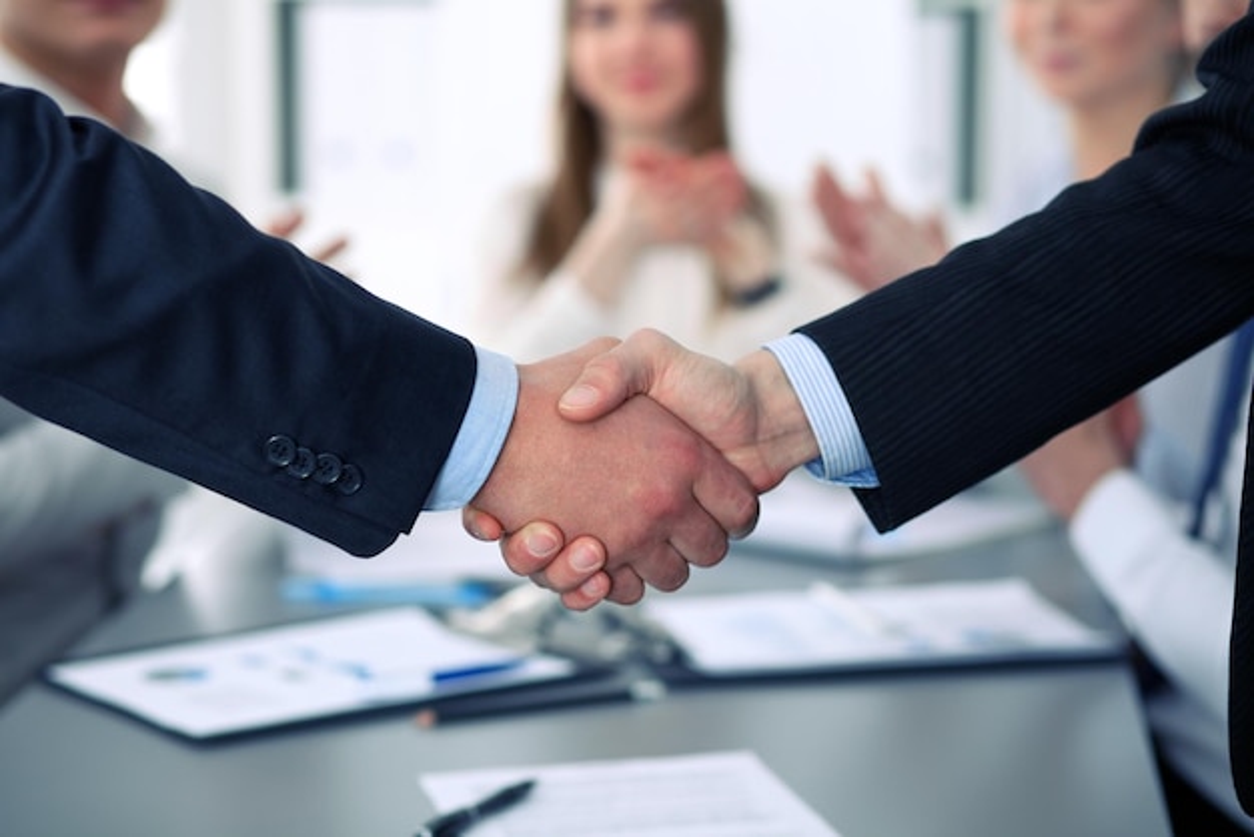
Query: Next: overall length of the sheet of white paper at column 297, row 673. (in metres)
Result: 0.3 m.
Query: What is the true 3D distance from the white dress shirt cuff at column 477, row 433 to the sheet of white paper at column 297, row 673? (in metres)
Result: 0.2 m.
